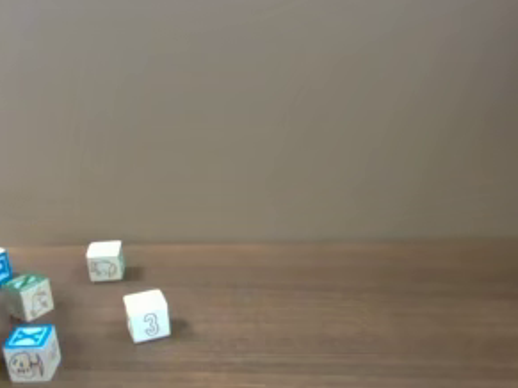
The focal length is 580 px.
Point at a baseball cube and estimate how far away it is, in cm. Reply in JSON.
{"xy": [34, 342], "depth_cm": 41.1}
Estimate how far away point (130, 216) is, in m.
0.635
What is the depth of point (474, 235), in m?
0.638
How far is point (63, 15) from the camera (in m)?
0.547
